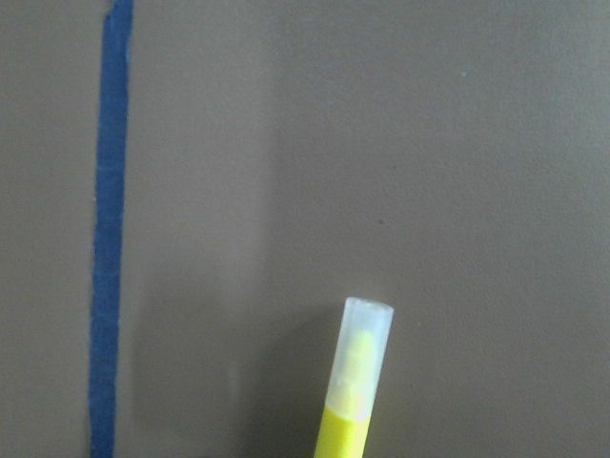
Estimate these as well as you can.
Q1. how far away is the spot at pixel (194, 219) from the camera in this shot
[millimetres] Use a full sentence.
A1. Seen from the camera, the spot at pixel (194, 219) lies at a depth of 152 mm.

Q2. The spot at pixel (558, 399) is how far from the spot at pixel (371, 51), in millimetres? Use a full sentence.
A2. The distance separating the spot at pixel (371, 51) and the spot at pixel (558, 399) is roughly 136 mm.

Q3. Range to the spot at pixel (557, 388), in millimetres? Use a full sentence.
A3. Looking through the camera, the spot at pixel (557, 388) is about 153 mm away.

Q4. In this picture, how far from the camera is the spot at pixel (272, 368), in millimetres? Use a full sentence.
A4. Relative to the camera, the spot at pixel (272, 368) sits at a depth of 154 mm.

